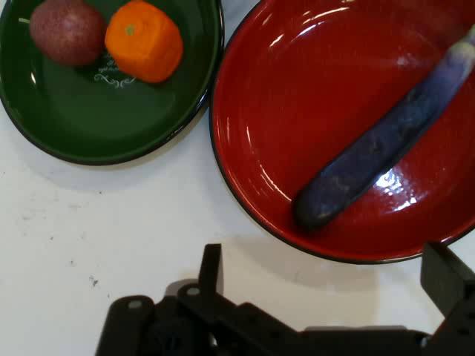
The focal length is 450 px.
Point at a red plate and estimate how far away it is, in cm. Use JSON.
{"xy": [312, 72], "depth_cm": 39.6}
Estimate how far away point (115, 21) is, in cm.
38.5
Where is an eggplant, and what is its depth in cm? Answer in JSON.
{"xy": [352, 173], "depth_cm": 34.7}
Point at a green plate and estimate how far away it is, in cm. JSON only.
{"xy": [91, 115], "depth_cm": 43.2}
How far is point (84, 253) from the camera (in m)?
0.422
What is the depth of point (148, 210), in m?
0.414
